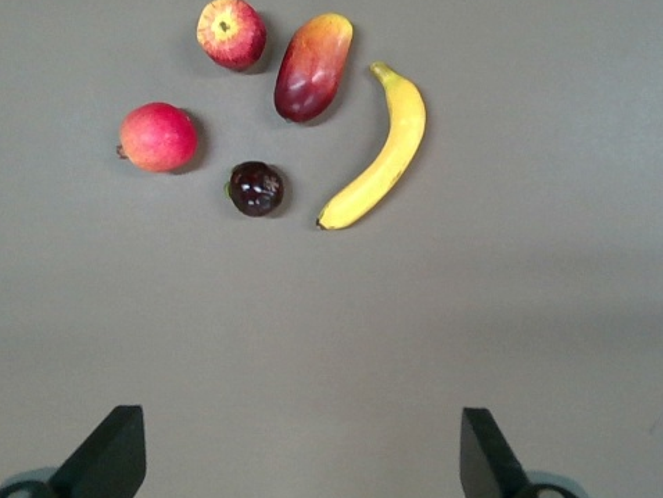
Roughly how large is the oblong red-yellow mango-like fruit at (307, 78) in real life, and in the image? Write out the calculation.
Physical size ≈ 11.8 cm
Edges: (294, 120), (330, 12)
Size in pixels = √((330 - 294)² + (120 - 12)²) = 114 px
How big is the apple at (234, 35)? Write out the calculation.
Physical size ≈ 7.3 cm
Edges: (205, 6), (258, 59)
Size in pixels = √((258 - 205)² + (59 - 6)²) = 75 px
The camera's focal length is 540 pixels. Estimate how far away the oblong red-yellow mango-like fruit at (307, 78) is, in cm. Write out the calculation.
Distance from the camera = focal length × physical size / size in pixels = 540 × 11.8 / 114 = 55.9 cm
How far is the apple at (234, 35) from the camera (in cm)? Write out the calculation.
Distance from the camera = focal length × physical size / size in pixels = 540 × 7.3 / 75 = 52.6 cm
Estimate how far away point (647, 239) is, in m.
0.588
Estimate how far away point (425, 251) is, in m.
0.612
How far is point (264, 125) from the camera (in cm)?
61.6
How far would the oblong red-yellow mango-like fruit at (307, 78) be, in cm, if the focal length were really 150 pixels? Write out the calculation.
Distance from the camera = focal length × physical size / size in pixels = 150 × 11.8 / 114 = 15.5 cm
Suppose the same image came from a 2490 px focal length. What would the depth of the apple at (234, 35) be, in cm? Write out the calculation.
Distance from the camera = focal length × physical size / size in pixels = 2490 × 7.3 / 75 = 242.4 cm
